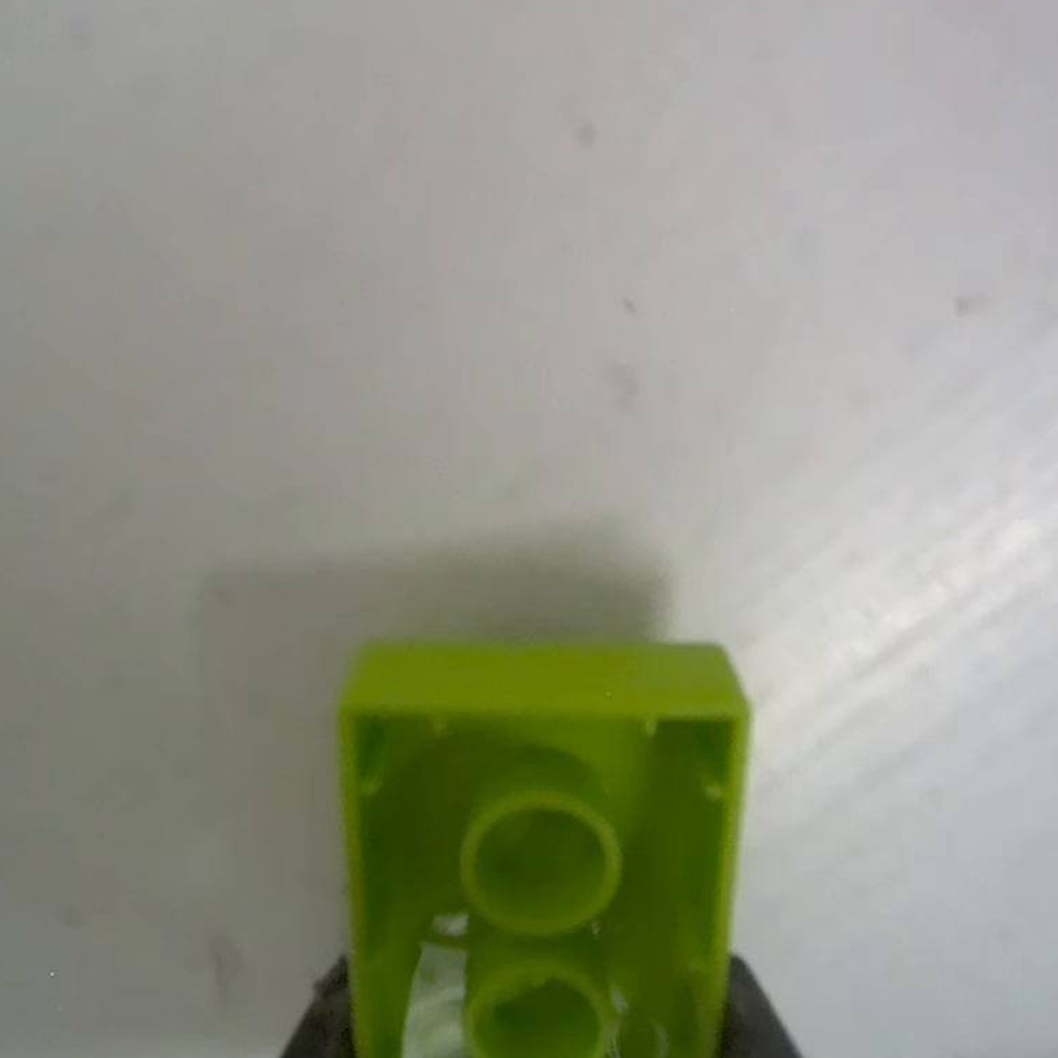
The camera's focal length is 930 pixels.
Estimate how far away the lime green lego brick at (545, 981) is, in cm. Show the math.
Physical size ≈ 3.1 cm
Opposite edges: (352, 981), (725, 981)
Size in the image = 725 - 352 = 373 px
Distance = focal length × physical size / size in the image = 930 × 3.1 / 373 = 7.7 cm
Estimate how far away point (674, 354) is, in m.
0.076
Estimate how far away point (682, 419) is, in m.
0.078
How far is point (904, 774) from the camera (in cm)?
9.1
